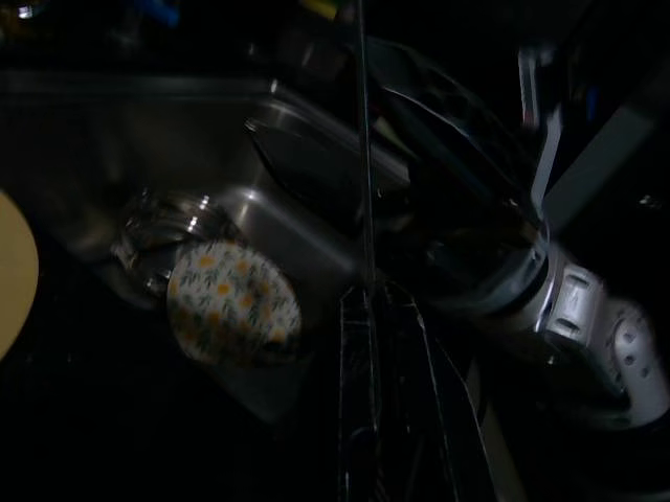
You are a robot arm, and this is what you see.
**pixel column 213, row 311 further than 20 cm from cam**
Yes

